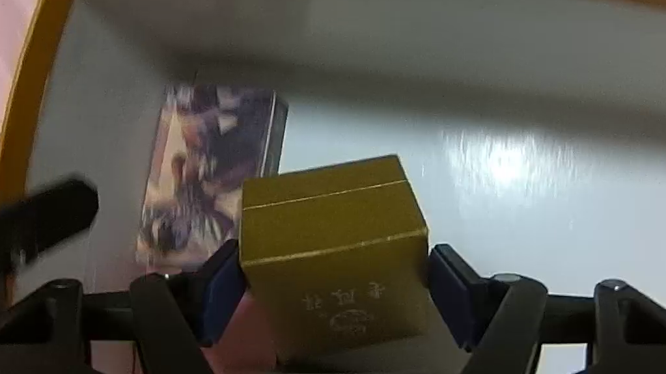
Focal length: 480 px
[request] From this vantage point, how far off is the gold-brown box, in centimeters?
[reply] Approximately 12 cm.
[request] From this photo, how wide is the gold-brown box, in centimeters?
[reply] Approximately 5 cm.
